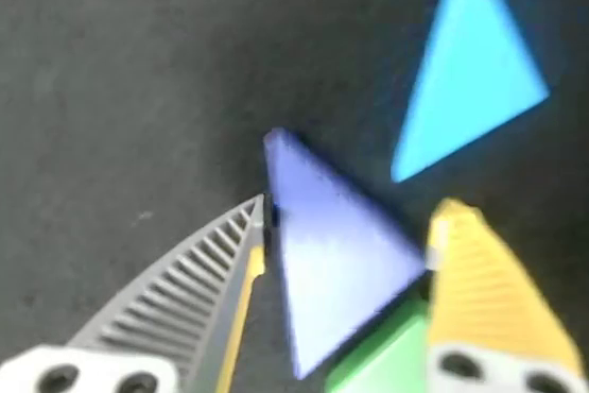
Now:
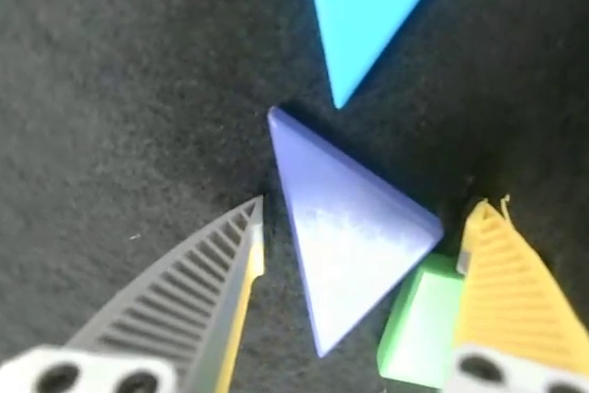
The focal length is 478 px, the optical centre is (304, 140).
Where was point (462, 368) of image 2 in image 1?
on the gripper
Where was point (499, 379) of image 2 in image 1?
on the gripper
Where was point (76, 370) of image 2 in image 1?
on the gripper
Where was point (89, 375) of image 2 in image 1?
on the gripper
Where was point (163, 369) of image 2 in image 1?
on the gripper
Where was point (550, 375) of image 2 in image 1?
on the gripper
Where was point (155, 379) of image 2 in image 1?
on the gripper
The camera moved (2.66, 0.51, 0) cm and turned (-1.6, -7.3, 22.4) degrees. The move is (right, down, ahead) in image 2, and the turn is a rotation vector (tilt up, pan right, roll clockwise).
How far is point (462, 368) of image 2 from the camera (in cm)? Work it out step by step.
Match in image 1: it moves with the camera, so can't triangulate
Depth by eye ≈ 7.5 cm
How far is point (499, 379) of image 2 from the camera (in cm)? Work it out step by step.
Match in image 1: it moves with the camera, so can't triangulate
Depth by eye ≈ 7.3 cm
